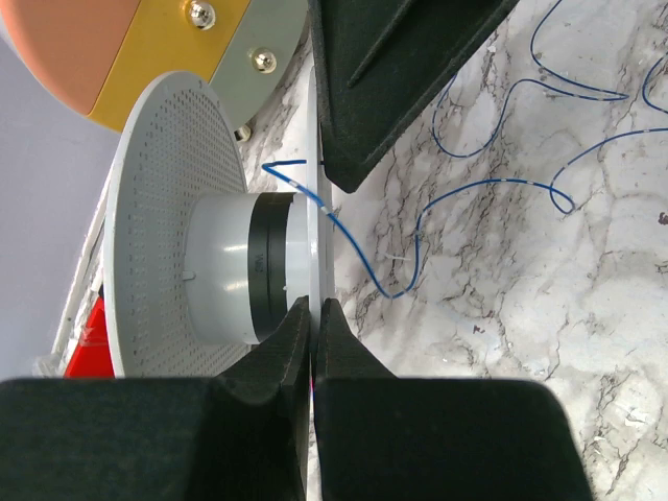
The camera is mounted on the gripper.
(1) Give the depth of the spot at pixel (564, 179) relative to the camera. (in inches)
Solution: About 12.3 inches
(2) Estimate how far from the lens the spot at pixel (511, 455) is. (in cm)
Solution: About 3.0 centimeters
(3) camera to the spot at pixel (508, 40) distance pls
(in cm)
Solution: About 33.4 centimeters
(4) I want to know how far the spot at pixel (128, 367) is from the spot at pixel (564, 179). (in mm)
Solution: About 317 millimeters
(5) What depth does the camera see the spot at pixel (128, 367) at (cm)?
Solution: About 13.1 centimeters
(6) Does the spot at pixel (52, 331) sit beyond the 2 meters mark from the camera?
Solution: No
